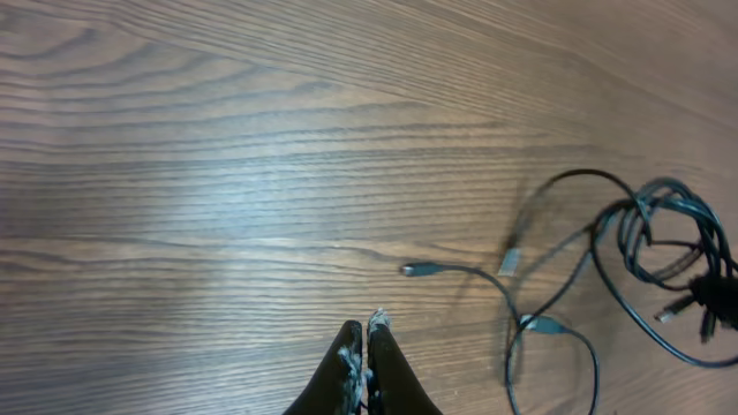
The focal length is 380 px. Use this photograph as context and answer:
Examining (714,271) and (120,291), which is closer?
(120,291)

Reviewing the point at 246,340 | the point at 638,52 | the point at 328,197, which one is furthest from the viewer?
the point at 638,52

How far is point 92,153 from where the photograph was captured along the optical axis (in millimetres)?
212

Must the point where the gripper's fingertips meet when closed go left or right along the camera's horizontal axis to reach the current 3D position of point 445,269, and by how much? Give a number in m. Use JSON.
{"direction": "right", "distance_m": 0.067}

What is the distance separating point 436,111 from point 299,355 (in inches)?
9.00

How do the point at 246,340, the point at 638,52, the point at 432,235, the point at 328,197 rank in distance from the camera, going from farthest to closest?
1. the point at 638,52
2. the point at 432,235
3. the point at 328,197
4. the point at 246,340

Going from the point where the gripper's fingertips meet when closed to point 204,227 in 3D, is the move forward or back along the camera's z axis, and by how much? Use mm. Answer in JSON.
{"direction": "forward", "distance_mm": 143}

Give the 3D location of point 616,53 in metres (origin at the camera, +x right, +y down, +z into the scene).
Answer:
(0.312, -0.196, 0.470)

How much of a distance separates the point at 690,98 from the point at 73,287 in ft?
2.520

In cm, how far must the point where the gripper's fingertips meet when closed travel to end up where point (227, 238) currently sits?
17.6

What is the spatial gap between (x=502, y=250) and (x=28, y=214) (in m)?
0.353

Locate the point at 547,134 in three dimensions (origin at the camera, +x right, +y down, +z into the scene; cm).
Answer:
(19.0, -7.9, 40.0)

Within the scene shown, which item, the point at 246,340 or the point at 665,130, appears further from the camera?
the point at 665,130

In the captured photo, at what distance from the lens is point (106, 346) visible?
212 mm

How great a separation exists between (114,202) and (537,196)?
14.45 inches

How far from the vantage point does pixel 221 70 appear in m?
0.247

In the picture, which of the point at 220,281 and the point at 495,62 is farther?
the point at 495,62

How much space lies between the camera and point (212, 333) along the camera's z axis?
238mm

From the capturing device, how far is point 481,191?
0.352 meters

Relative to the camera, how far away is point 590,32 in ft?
1.463

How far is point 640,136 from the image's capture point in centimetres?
49.1

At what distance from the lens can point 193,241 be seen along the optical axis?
23.5 centimetres

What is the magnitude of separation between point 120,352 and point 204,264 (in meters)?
0.066

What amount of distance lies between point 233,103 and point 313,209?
3.54 inches

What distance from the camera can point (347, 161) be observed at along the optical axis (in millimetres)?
288

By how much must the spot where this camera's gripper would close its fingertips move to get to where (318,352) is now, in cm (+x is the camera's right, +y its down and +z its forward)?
(-3.6, 7.1, 17.6)

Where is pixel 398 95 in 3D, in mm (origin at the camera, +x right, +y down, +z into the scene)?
(23, -94, 312)
